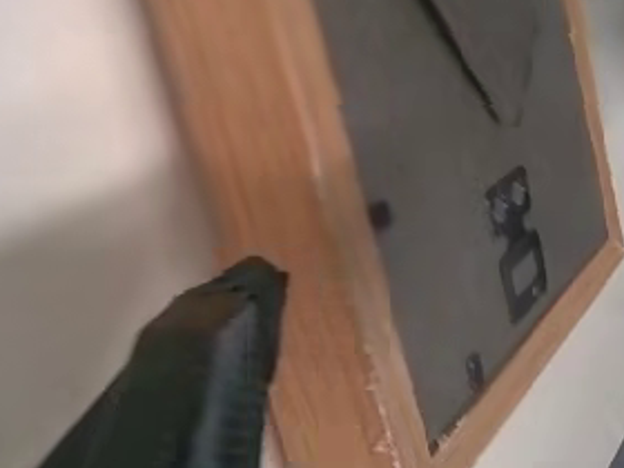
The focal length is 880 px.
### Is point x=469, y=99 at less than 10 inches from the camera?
Yes

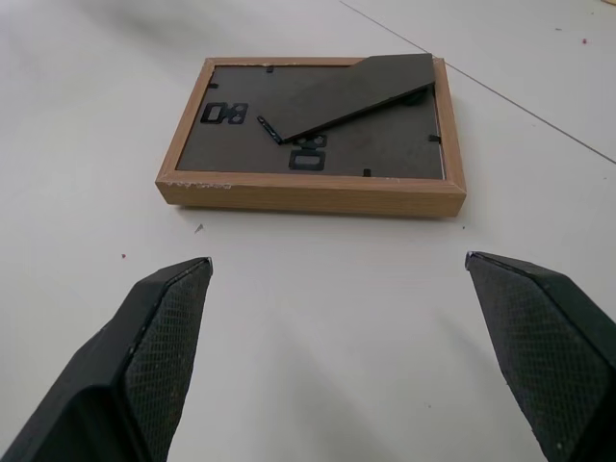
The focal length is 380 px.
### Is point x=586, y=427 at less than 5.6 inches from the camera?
Yes

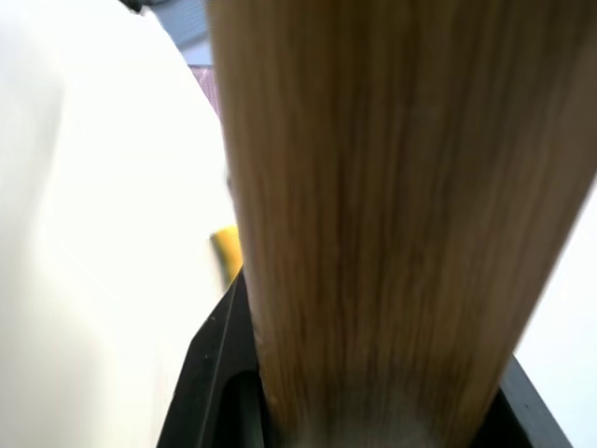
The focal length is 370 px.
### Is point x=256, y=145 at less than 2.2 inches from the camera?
Yes

